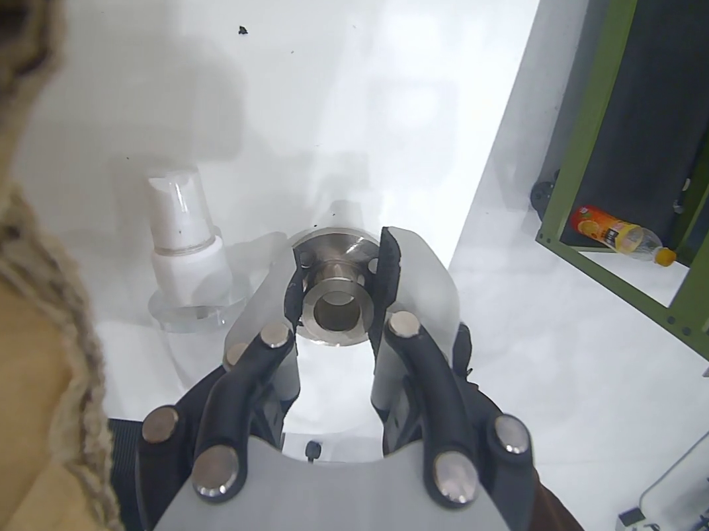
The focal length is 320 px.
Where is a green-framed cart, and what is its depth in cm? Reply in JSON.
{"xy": [594, 117], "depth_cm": 57.5}
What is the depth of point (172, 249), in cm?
12.5
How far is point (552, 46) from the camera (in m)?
0.636
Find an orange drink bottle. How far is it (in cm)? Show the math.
Location: (620, 235)
Opposite edges: (616, 252), (628, 222)
Span in the image = sqrt((628 - 616)**2 + (252 - 222)**2) = 32 px
True span ~ 6.3 cm
Distance = focal length * true span / span in the image = 320 * 6.3 / 32 = 63.0 cm
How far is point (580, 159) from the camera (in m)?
0.611
